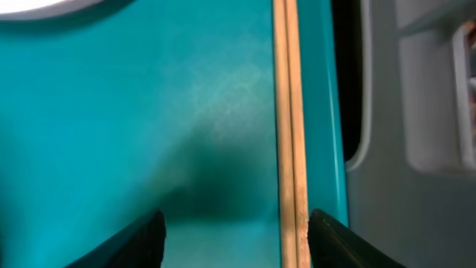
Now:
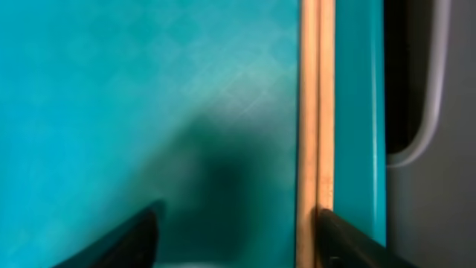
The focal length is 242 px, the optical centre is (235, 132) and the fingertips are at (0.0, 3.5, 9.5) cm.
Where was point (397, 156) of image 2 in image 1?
[348, 163]
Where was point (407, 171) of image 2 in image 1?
[355, 175]
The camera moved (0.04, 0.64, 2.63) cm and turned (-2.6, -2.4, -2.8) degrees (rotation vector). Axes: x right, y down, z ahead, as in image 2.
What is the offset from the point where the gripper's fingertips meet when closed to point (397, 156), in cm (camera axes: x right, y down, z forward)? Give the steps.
Same point in image 1: (348, 163)
Lens distortion: small
Without the rotation = (348, 163) rotated by (2.6, 2.4, 2.8) degrees = (359, 158)
Shift in x = 359 − 397 = -38 px
Pixels from centre = 359 − 235 = 124 px
Depth = (focal length × move right − pixels from centre × move ahead) / shift = (242 × 0.04 − 124 × 2.63) / (-38) = (9.68 − 326.12) / (-38) = -316.44 / (-38) = 8.3 cm
Right of the camera = (x − centre x) × depth / focal length = (397 − 235) × 8.3 / 242 = 5.6 cm
Down from the camera = (y − centre y) × depth / focal length = (156 − 132) × 8.3 / 242 = 0.8 cm
Offset = (right, down, depth) − fingertips = (5.6, 0.8, 8.3) − (0.0, 3.5, 9.5) = (5.6, -2.7, -1.2) cm
Would the fingertips close on that exact spot? no
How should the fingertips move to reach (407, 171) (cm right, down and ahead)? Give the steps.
Same point in image 1: (355, 175)
Lens distortion: small
Without the rotation = (355, 175) rotated by (2.6, 2.4, 2.8) degrees = (365, 171)
Shift in x = 365 − 407 = -42 px
Pixels from centre = 365 − 235 = 130 px
Depth = (focal length × move right − pixels from centre × move ahead) / shift = (242 × 0.04 − 130 × 2.63) / (-42) = (9.68 − 341.9) / (-42) = -332.22 / (-42) = 7.9 cm
Right of the camera = (x − centre x) × depth / focal length = (407 − 235) × 7.9 / 242 = 5.6 cm
Down from the camera = (y − centre y) × depth / focal length = (171 − 132) × 7.9 / 242 = 1.3 cm
Offset = (right, down, depth) − fingertips = (5.6, 1.3, 7.9) − (0.0, 3.5, 9.5) = (5.6, -2.2, -1.6) cm
Would the fingertips close on that exact spot? no
